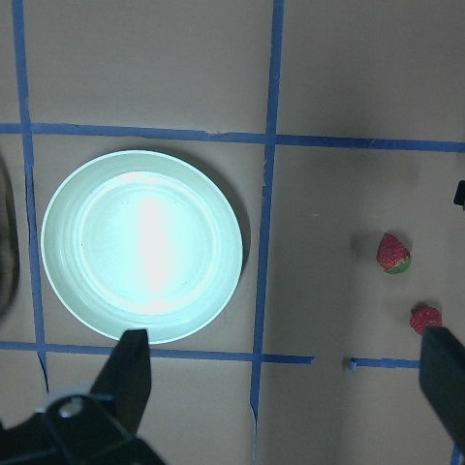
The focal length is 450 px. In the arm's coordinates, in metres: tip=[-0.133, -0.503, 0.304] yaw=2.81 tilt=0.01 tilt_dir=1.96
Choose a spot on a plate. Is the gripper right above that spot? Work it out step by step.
Plate: at (141, 241)
Where the gripper would land: (267, 204)
Gap right in the picture: about -0.128 m
Gap up in the picture: about -0.036 m
Picture right, in the arm's axes = (cos(yaw), sin(yaw)) = (cos(2.81), sin(2.81)) = (-0.946, 0.326)
Picture up, in the arm's axes = (-sin(yaw), cos(yaw)) = (-0.326, -0.946)
Move = gap right * picture right + gap up * picture up = -0.128 * (-0.946, 0.326) + (-0.036) * (-0.326, -0.946) = (0.133, -0.008) m
New position = tip + move = (-0.133, -0.503) + (0.133, -0.008) = (0.000, -0.511) m
Distance to move = sqrt(0.133^2 + (-0.008)^2) = 0.133 m
Lined up (within 0.02 m)? 0.133 >= 0.02, so no
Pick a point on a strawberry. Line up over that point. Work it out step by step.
Strawberry: at (393, 257)
Where the gripper would land: (267, 204)
Gap right in the picture: about 0.121 m
Gap up in the picture: about -0.050 m
Picture right, in the arm's axes = (cos(yaw), sin(yaw)) = (cos(2.81), sin(2.81)) = (-0.946, 0.326)
Picture up, in the arm's axes = (-sin(yaw), cos(yaw)) = (-0.326, -0.946)
Move = gap right * picture right + gap up * picture up = 0.121 * (-0.946, 0.326) + (-0.050) * (-0.326, -0.946) = (-0.098, 0.087) m
New position = tip + move = (-0.133, -0.503) + (-0.098, 0.087) = (-0.231, -0.416) m
Distance to move = sqrt((-0.098)^2 + 0.087^2) = 0.131 m
Lined up to begin with (within 0.02 m)? 0.131 >= 0.02, so no
